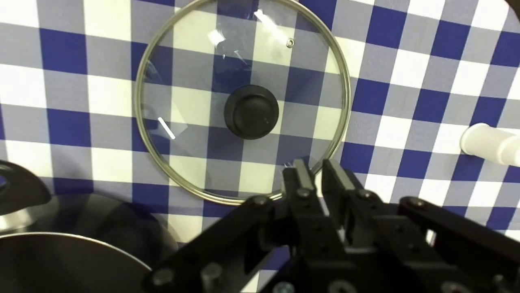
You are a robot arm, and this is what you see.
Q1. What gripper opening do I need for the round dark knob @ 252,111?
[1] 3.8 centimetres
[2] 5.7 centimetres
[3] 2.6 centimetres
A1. 2

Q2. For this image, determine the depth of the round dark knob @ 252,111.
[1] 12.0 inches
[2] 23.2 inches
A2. 1

